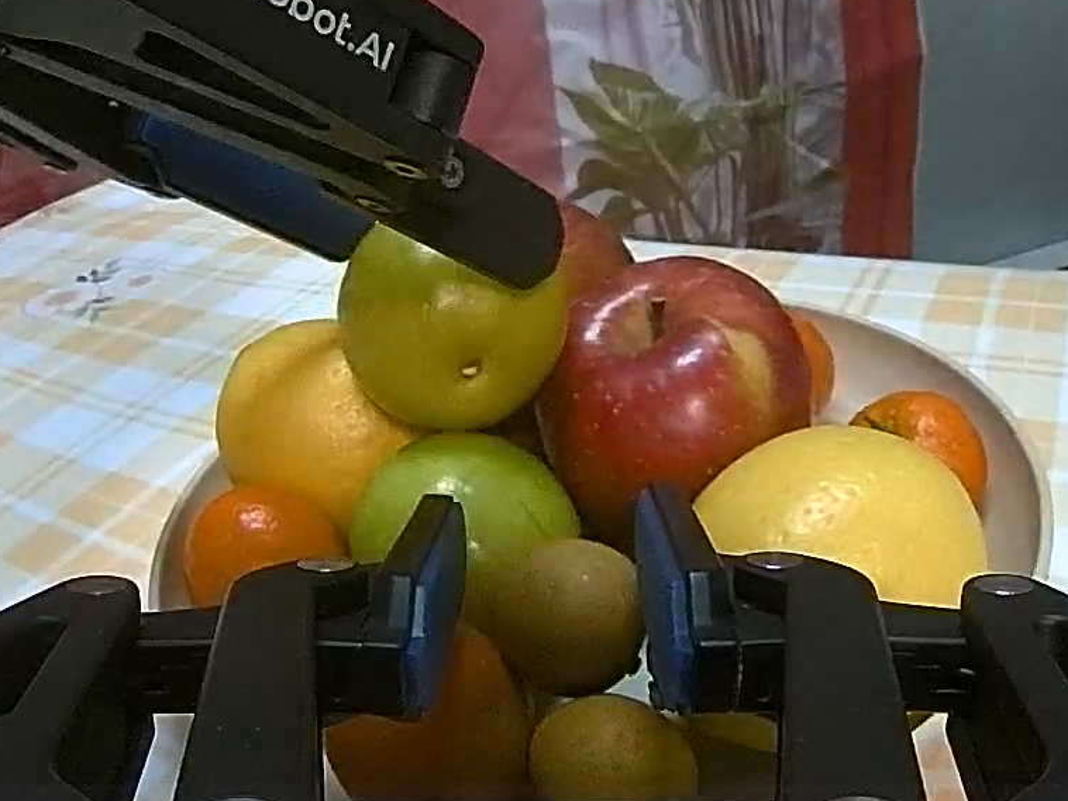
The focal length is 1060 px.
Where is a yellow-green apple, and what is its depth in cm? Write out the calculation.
Location: (447, 327)
Edge pixels: (336, 316), (556, 358)
Size in pixels = sqrt((556 - 336)^2 + (358 - 316)^2) = 224 px
True size ≈ 4.5 cm
Distance = focal length * true size / size in pixels = 1060 * 4.5 / 224 = 21.3 cm
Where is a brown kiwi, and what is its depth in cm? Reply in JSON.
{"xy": [565, 618], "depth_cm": 16.7}
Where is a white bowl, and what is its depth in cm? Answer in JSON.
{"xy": [1016, 484], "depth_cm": 20.6}
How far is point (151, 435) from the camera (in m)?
0.322
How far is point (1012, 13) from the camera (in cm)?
133.9
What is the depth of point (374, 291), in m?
0.204
